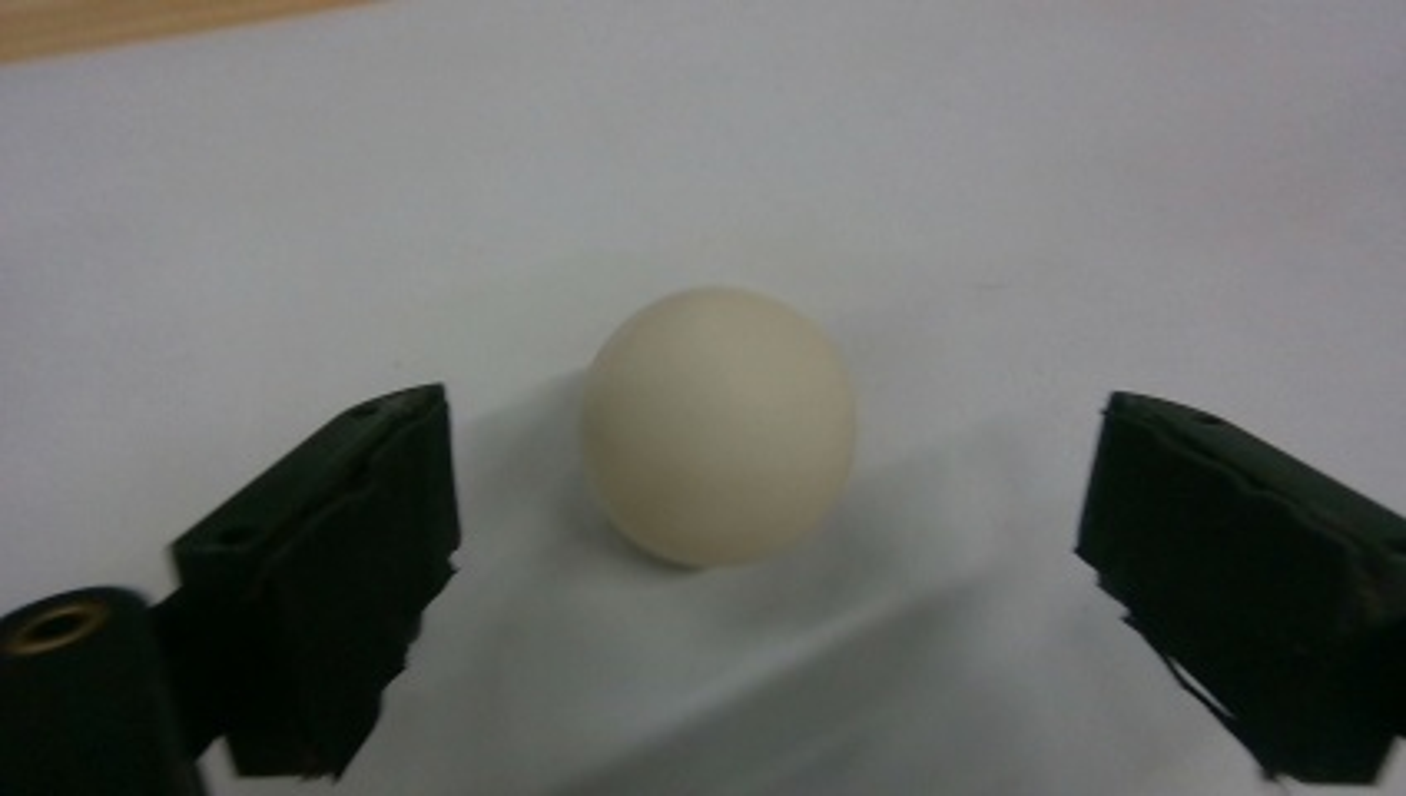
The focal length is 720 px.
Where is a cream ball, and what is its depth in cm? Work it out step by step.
Pixel: (717, 426)
Edge pixels: (719, 290), (719, 565)
Span in the image = 565 − 290 = 275 px
Real span ≈ 3.7 cm
Distance = focal length × real span / span in the image = 720 × 3.7 / 275 = 9.7 cm
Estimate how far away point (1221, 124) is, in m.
0.188
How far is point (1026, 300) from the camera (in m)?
0.150
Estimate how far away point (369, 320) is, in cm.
13.4
